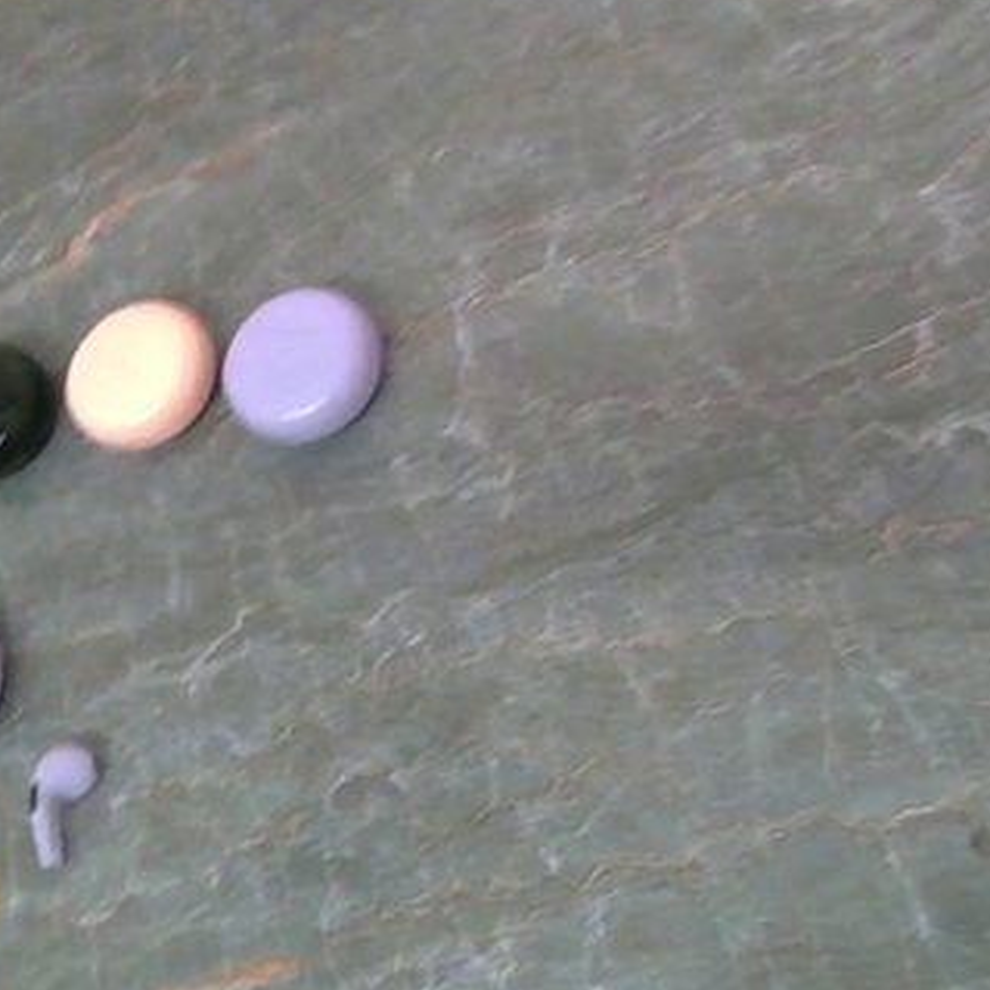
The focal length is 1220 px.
<question>Suppose the earbud located at (66, 771) is dragged straight away from the lilac disc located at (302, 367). Which way does it move in the camera's view, right or left?</question>
<answer>Left</answer>
<question>Suppose the picture is spun 180°: on which side of the lilac disc does the earbud located at (66, 771) land, right or left?</question>
<answer>Right</answer>
